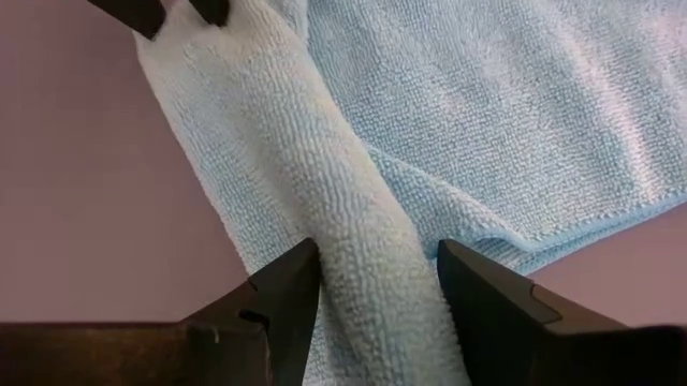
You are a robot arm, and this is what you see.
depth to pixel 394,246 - 98 millimeters
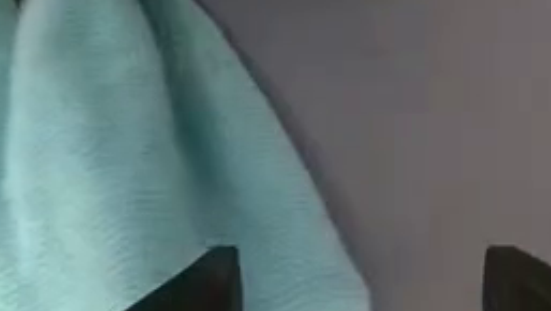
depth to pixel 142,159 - 174 millimeters
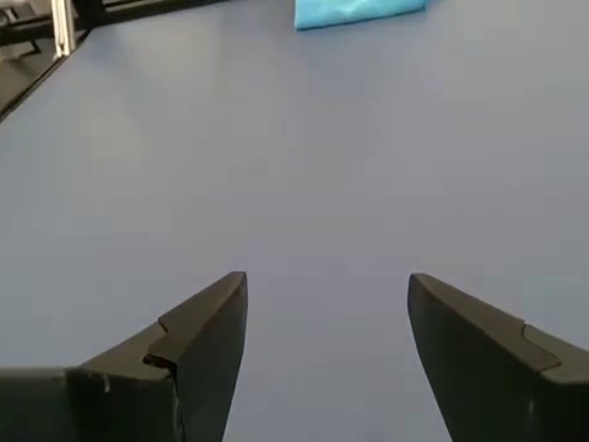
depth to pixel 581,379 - 55 millimeters
